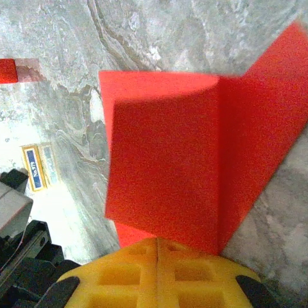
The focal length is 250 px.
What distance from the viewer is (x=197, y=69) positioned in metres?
0.066

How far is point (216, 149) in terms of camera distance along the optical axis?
0.208ft

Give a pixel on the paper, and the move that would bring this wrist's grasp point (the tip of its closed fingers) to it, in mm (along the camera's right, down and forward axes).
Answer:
[168, 154], offset (3, -35, -16)

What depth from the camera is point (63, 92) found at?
17.1 centimetres

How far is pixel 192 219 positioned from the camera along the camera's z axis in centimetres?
7.6

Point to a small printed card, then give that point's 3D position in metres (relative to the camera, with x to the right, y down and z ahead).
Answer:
[35, 168], at (-0.148, 0.018, 0.313)

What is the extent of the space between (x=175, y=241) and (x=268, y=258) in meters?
0.032

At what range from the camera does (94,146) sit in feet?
0.469

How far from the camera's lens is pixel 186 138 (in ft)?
0.231

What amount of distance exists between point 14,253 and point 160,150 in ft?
0.399

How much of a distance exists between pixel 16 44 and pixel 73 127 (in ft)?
0.607

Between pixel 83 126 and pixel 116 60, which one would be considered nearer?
pixel 116 60

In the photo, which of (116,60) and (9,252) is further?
(9,252)

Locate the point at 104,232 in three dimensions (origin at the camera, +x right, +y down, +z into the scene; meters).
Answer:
(-0.032, 0.051, 0.164)

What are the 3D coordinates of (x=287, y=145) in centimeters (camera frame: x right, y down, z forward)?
(2.7, -0.2, 5.0)

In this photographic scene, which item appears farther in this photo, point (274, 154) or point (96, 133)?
point (96, 133)

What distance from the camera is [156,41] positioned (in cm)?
7.8

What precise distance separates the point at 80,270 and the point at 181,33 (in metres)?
0.070

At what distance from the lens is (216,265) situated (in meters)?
0.069
